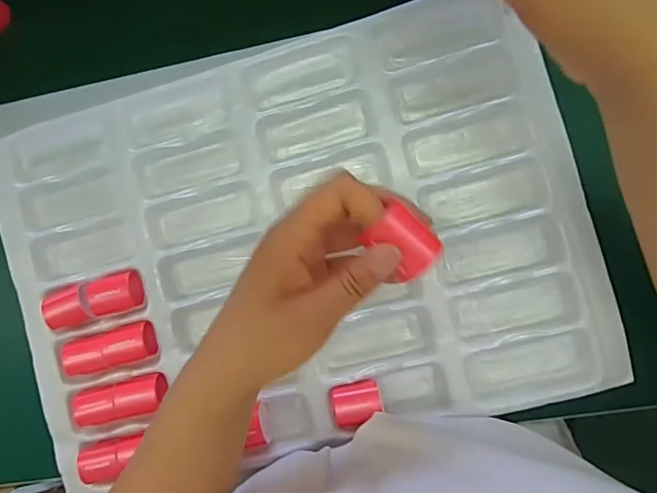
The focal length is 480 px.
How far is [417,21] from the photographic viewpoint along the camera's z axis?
15.21 inches

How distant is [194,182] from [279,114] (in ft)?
0.307

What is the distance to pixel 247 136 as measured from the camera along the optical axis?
38.5 cm

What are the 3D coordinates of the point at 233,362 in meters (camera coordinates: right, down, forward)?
(-0.050, 0.060, 0.248)

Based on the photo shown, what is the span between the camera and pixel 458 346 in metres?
0.378

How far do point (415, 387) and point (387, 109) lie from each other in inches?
8.78

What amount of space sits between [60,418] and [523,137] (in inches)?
17.23

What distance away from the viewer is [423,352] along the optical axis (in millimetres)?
386

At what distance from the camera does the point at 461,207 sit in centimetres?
40.1

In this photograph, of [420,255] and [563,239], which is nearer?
[420,255]

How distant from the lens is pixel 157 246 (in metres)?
0.395

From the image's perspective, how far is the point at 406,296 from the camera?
1.283ft

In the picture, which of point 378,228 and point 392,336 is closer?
point 378,228

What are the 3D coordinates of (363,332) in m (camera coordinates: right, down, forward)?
(0.027, 0.070, 0.397)

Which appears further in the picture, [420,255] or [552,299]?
[552,299]

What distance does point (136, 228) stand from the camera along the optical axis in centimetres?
39.2

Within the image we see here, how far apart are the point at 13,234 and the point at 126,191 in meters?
0.109

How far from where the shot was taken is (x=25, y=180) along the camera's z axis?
39.6cm

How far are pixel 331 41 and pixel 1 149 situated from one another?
0.291 m

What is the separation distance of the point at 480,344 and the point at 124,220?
0.302m

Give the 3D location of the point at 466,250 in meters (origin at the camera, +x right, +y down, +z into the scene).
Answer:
(0.109, 0.003, 0.393)
